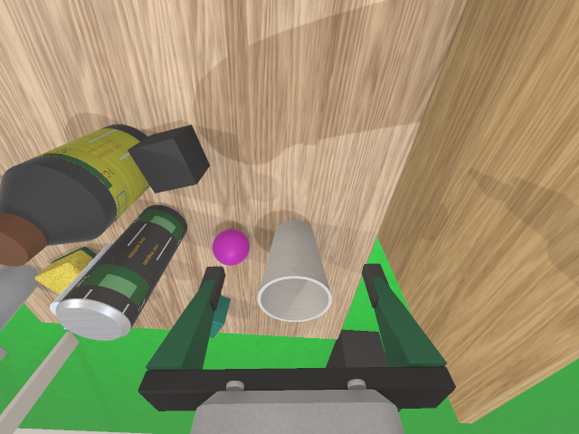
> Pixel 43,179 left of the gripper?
yes
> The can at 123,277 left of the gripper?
yes
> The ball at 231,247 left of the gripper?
yes
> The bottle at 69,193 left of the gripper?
yes
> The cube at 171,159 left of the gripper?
yes
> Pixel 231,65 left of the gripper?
yes
